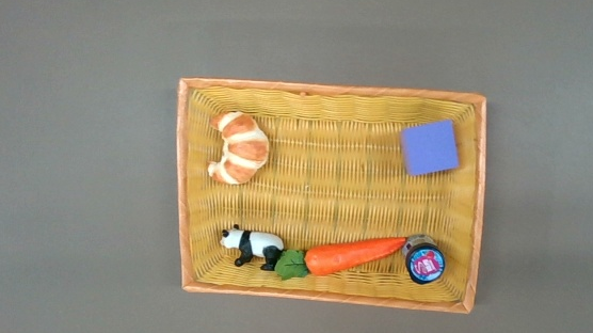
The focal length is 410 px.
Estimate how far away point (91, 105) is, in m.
0.598
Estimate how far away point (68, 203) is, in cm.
61.6
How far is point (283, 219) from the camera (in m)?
0.601
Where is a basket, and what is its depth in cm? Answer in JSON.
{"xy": [333, 185], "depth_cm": 59.2}
